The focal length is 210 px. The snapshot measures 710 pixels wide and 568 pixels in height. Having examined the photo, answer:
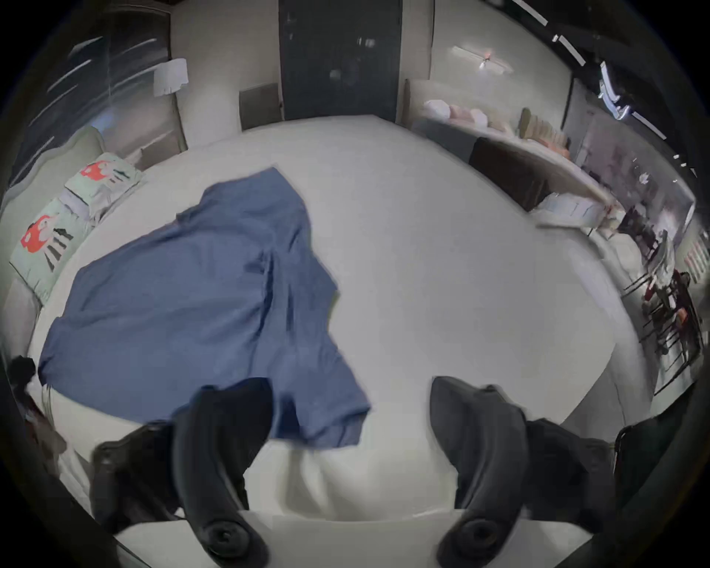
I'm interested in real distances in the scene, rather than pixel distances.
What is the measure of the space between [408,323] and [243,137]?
3.607ft

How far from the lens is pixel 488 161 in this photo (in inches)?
45.75

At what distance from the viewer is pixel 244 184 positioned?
328mm

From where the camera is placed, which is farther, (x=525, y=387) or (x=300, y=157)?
(x=300, y=157)

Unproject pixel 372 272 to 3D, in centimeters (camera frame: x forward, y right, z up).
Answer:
(21.4, 1.8, 1.3)

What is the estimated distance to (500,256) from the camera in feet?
0.802

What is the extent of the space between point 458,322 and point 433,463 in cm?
12.6

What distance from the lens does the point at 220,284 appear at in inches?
9.33

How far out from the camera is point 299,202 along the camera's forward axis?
0.958 ft

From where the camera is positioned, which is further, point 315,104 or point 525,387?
point 315,104

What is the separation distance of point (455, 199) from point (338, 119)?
3.309 ft

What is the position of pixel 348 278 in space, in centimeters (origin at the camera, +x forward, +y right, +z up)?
(20.8, -0.6, 0.7)

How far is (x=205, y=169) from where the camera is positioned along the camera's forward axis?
1.536ft

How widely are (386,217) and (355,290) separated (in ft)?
0.433

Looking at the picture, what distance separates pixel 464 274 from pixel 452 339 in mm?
84

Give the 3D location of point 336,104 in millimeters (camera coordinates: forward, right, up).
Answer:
(1967, -228, 2228)

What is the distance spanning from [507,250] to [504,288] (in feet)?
0.276

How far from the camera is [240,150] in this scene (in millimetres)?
572

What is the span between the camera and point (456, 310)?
191 mm

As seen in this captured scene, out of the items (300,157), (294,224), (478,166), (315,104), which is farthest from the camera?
(315,104)

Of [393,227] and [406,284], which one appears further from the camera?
[393,227]

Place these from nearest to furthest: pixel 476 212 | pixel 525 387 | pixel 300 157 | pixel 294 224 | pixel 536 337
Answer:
pixel 525 387 → pixel 536 337 → pixel 294 224 → pixel 476 212 → pixel 300 157

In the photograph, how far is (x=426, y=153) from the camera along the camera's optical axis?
0.508 m
